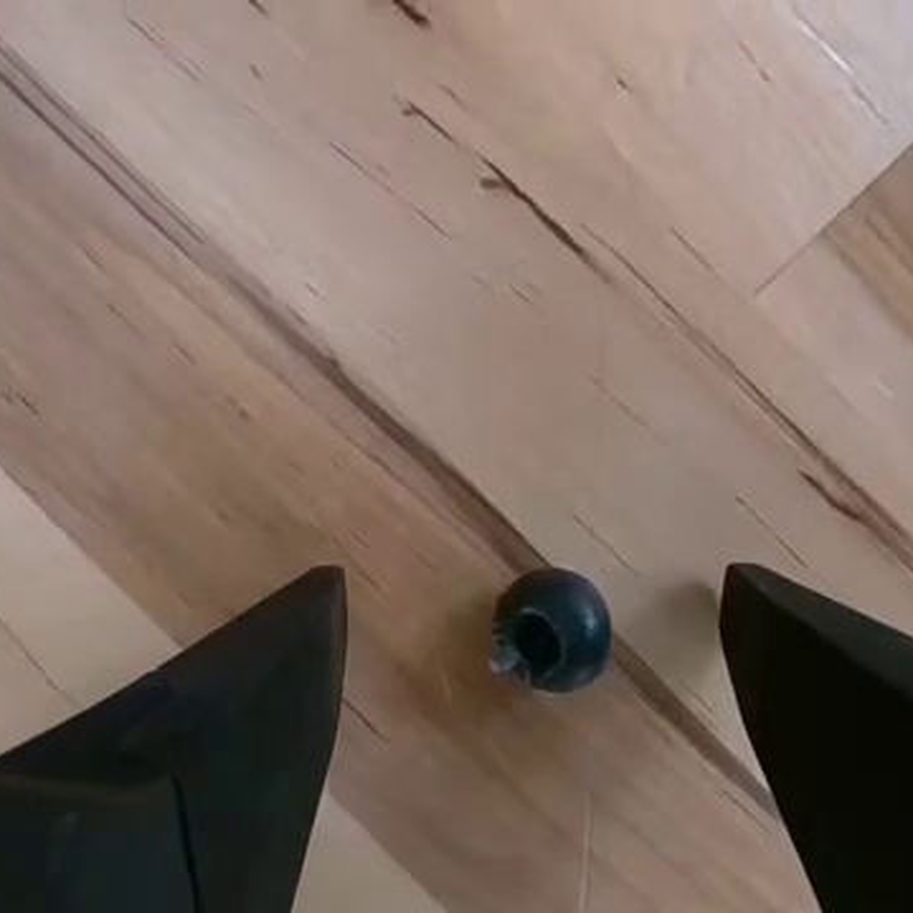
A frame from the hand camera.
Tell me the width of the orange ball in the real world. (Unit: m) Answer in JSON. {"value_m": null}
